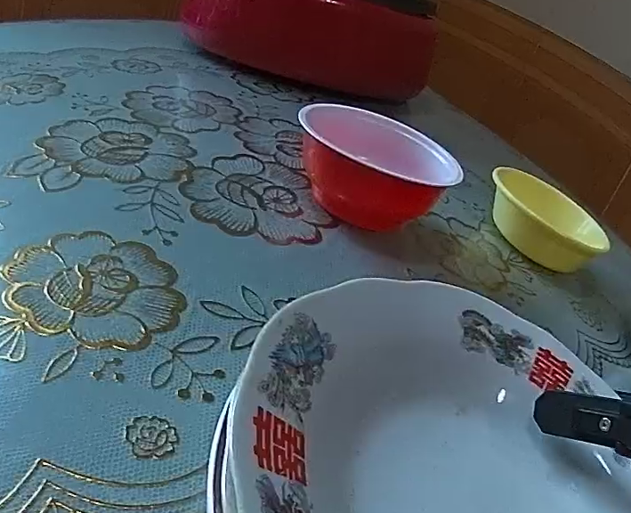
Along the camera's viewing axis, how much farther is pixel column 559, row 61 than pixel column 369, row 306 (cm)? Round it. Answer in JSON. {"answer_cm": 112}
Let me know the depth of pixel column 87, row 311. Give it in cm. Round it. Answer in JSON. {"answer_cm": 23}
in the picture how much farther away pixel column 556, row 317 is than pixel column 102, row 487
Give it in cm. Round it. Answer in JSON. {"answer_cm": 21}
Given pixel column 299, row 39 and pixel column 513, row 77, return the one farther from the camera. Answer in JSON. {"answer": "pixel column 513, row 77"}
